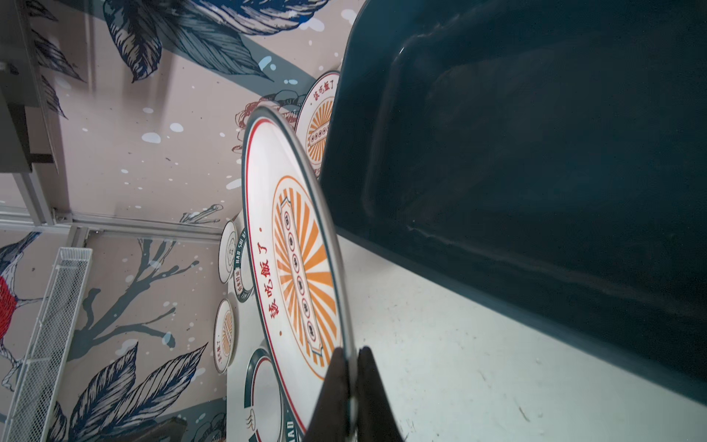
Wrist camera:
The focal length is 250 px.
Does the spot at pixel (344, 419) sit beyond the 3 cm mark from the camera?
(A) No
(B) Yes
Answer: B
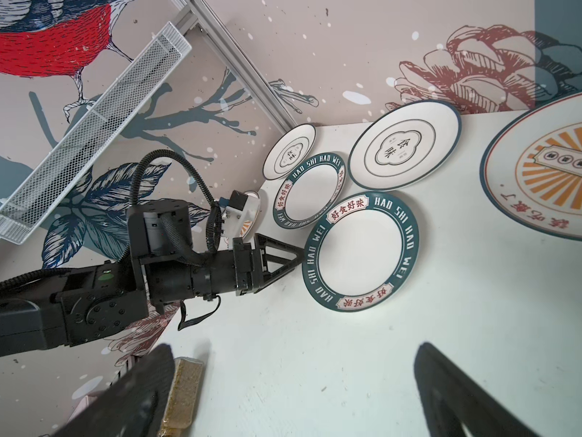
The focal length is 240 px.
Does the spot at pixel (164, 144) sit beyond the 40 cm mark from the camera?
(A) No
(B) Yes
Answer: B
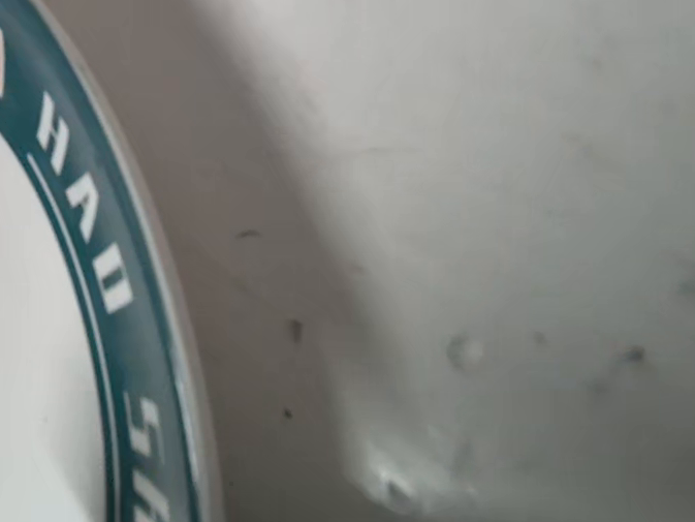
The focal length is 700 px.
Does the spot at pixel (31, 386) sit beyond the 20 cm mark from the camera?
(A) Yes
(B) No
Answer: B
